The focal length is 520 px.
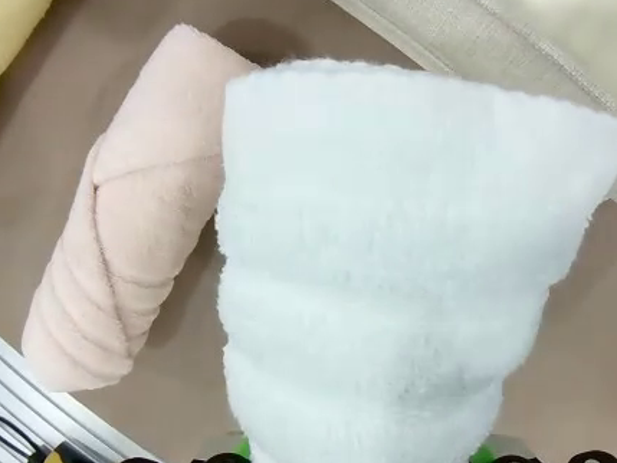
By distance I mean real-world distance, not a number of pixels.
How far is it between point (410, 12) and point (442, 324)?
0.186m

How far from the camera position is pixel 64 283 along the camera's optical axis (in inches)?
10.42

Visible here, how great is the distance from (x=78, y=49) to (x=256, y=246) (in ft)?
0.961

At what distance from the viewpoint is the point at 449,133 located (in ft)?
0.242

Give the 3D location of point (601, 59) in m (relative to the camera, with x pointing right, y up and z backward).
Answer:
(0.179, 0.112, -0.279)

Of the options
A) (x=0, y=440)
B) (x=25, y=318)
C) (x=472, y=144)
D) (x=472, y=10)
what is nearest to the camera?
(x=472, y=144)

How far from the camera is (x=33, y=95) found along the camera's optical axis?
0.317 m

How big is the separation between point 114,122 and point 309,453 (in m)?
0.219

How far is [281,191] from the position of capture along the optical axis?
81 millimetres

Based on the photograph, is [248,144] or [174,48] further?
[174,48]

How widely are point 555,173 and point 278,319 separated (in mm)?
53

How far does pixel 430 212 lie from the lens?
7.7 centimetres

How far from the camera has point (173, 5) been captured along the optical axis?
301mm

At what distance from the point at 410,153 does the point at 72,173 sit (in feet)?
0.993

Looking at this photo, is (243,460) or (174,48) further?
(174,48)

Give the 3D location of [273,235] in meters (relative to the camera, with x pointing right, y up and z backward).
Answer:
(-0.006, -0.001, -0.084)

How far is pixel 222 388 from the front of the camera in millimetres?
336

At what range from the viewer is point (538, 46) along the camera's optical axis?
0.566 ft

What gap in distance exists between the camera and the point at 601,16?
0.275 m

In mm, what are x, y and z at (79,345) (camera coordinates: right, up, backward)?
(-129, -61, -269)

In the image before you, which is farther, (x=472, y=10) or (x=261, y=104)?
(x=472, y=10)

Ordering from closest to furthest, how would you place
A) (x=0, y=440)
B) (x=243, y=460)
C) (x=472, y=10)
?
(x=243, y=460), (x=472, y=10), (x=0, y=440)

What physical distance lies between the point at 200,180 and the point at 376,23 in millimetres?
133
